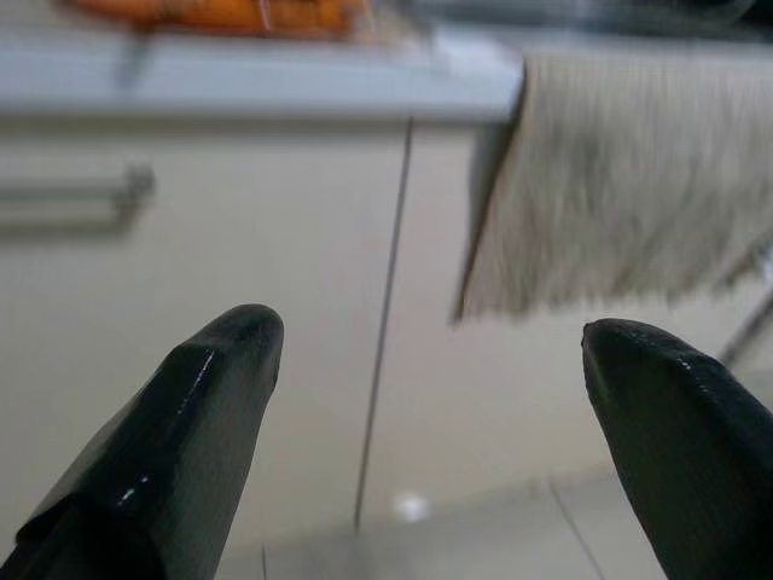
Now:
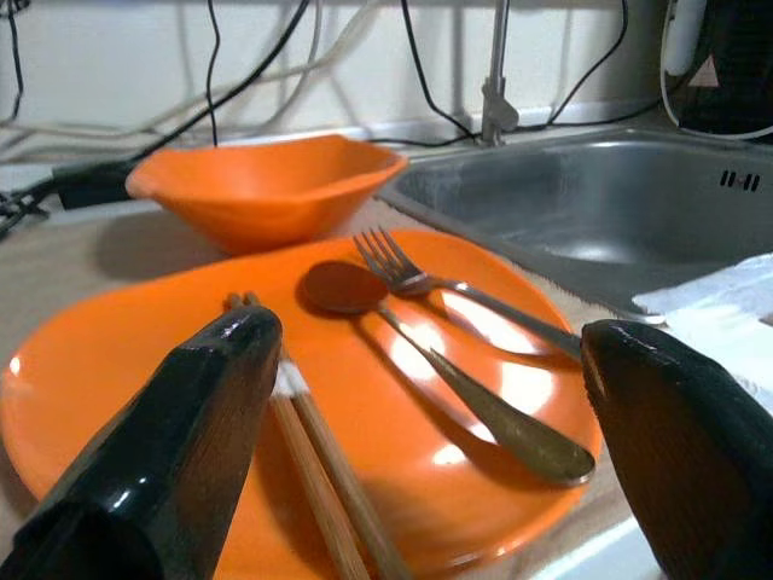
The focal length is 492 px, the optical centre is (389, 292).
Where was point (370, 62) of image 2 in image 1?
out of view
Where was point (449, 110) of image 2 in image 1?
out of view
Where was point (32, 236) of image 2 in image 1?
out of view
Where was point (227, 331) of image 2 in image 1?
on the gripper
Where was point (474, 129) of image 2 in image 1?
out of view
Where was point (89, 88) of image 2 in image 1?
out of view
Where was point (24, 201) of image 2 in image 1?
out of view
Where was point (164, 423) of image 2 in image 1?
on the gripper
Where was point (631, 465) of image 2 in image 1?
on the gripper
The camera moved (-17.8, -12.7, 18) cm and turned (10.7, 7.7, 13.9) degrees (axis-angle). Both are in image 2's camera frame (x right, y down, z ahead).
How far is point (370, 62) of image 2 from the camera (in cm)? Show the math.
In image 1: out of view, so can't triangulate
Depth by eye ≈ 61.4 cm
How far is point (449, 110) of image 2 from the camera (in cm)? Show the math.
In image 1: out of view, so can't triangulate
Depth by eye ≈ 69.8 cm
